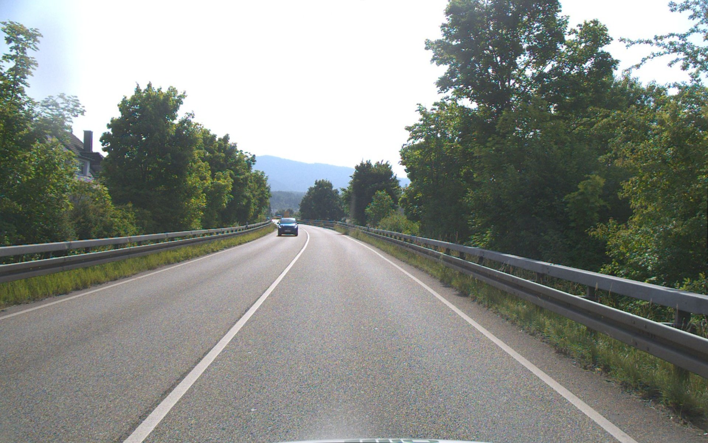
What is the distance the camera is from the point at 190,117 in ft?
96.0

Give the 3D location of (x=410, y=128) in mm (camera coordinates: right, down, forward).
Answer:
(2477, -4161, 29126)

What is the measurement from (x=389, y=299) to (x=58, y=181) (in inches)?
369

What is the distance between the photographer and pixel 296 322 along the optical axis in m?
9.57

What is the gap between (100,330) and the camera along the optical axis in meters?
8.87

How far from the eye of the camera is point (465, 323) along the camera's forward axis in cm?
958

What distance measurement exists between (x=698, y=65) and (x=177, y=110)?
25.4 metres

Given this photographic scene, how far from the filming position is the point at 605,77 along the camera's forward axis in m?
20.2

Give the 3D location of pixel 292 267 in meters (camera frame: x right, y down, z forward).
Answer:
(-2.28, 1.61, 20.24)

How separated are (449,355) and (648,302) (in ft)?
7.52

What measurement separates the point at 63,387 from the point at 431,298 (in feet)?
26.3

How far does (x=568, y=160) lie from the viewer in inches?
629

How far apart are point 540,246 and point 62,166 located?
1160 centimetres

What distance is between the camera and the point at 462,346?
25.8ft

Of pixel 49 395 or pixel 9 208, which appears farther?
pixel 9 208

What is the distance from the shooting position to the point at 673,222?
7.71m

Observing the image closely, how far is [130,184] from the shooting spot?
87.7ft

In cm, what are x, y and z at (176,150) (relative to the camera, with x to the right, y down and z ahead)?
(-879, -309, 2846)

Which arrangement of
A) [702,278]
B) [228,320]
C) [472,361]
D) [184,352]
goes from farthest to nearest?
[228,320], [702,278], [184,352], [472,361]

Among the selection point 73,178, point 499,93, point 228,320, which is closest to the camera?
point 228,320

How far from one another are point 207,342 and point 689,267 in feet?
21.1

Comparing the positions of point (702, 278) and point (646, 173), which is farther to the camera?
point (702, 278)
